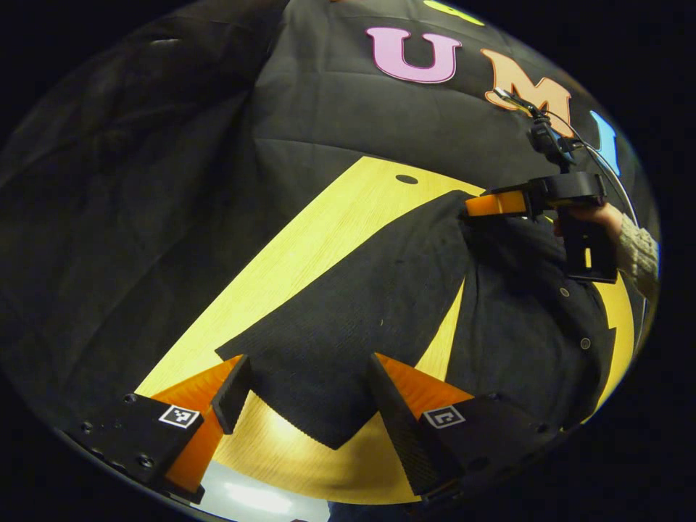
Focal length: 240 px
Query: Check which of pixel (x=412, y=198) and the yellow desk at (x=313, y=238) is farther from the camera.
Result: My answer is pixel (x=412, y=198).
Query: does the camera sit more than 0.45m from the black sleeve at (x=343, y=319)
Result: no
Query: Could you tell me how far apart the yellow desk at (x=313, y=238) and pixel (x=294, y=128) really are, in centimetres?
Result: Looks like 65.1cm.
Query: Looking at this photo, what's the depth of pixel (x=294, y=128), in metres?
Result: The camera is 0.671m from pixel (x=294, y=128).
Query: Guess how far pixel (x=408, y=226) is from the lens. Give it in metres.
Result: Its depth is about 0.305m.
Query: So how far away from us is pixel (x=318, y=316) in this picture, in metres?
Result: Maybe 0.188m.
